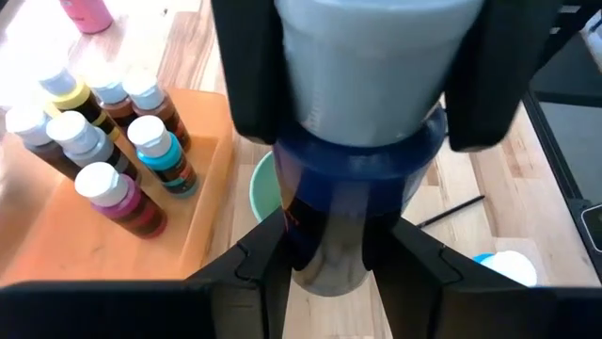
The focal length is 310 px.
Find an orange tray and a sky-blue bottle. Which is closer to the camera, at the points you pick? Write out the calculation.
Orange tray: at (76, 248), depth ≈ 28.9 cm
Sky-blue bottle: at (160, 153), depth ≈ 24.8 cm
Comparison: 24.8 < 28.9
Closer: sky-blue bottle
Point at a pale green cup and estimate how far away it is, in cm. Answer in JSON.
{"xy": [264, 188], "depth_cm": 23.0}
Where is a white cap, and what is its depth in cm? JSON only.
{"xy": [101, 185], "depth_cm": 21.3}
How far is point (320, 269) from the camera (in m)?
0.089
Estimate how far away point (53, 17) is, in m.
0.436
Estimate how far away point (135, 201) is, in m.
0.242
